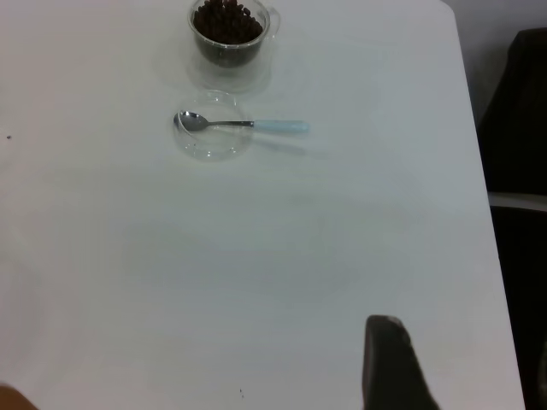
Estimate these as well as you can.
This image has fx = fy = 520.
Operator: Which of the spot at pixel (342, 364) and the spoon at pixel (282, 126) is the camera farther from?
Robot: spoon at pixel (282, 126)
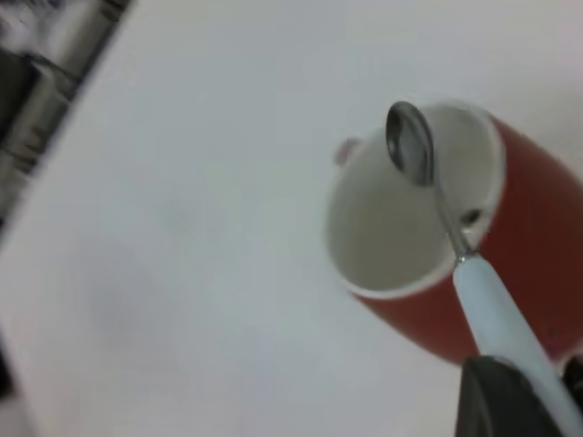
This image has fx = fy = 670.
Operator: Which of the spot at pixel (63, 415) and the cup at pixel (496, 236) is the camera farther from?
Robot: spot at pixel (63, 415)
